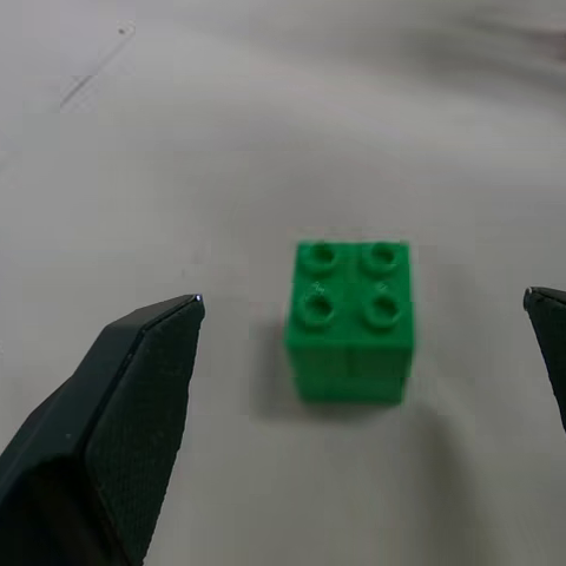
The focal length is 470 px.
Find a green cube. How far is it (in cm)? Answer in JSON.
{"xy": [348, 320], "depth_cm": 11.8}
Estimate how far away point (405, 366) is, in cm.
12.1
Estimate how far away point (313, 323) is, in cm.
11.6
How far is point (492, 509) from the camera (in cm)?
11.6
